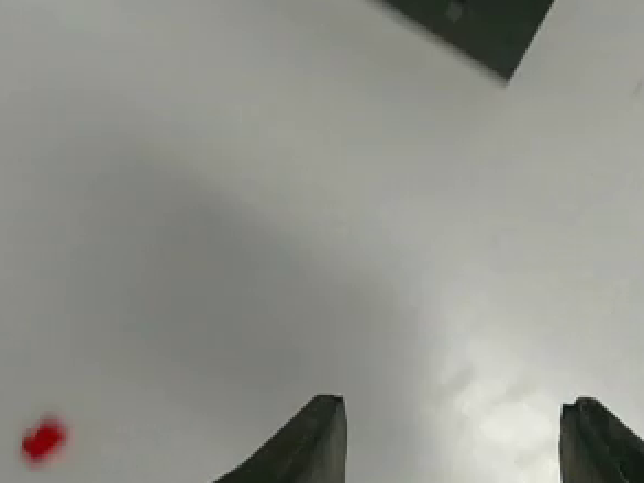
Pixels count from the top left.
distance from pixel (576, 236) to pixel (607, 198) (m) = 0.02
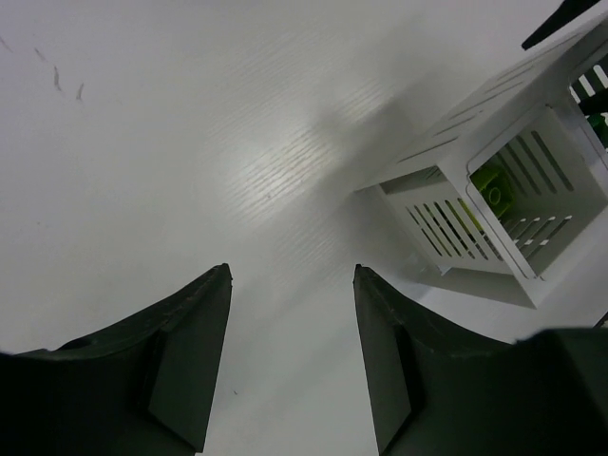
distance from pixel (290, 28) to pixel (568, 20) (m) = 0.20
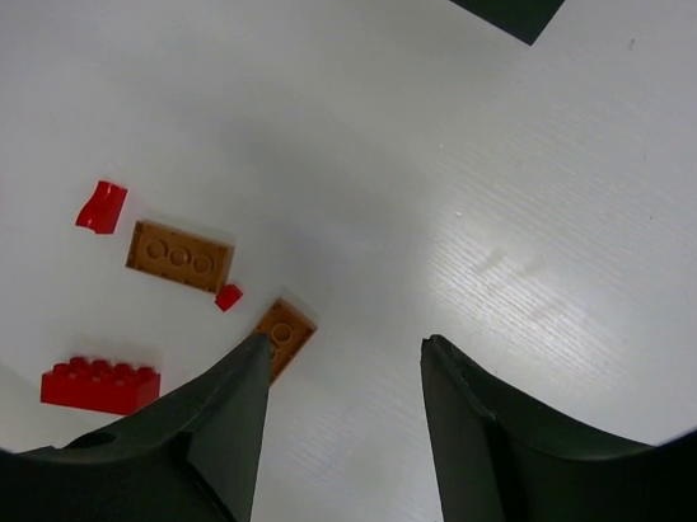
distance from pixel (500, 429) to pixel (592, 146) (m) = 0.27
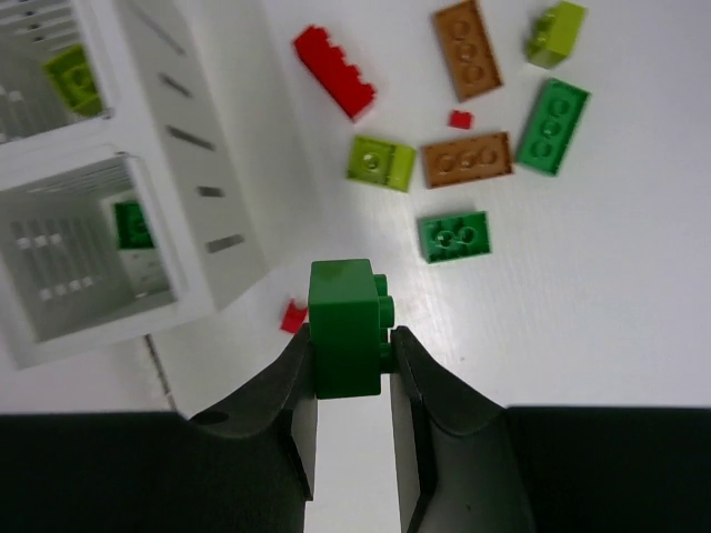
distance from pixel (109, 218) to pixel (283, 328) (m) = 0.15
